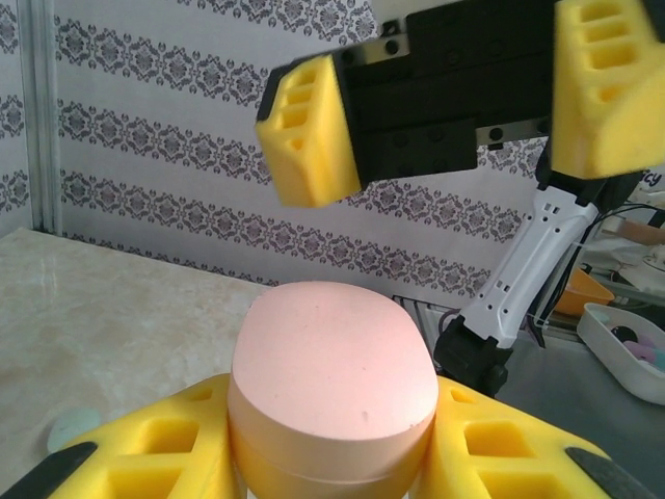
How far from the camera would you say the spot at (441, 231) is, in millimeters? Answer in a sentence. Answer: Looking through the camera, the spot at (441, 231) is about 797 mm away.
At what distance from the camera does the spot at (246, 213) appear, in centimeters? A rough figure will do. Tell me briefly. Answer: The spot at (246, 213) sits 81 cm from the camera.
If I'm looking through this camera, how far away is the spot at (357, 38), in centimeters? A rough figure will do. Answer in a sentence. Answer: The distance from the camera to the spot at (357, 38) is 67 cm.
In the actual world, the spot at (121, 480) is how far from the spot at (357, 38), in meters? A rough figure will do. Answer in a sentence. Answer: A straight line from the spot at (121, 480) to the spot at (357, 38) would be 0.73 m long.
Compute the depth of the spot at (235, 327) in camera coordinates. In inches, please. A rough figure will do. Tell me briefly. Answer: The depth of the spot at (235, 327) is 25 in.
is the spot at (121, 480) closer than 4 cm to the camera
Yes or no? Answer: no
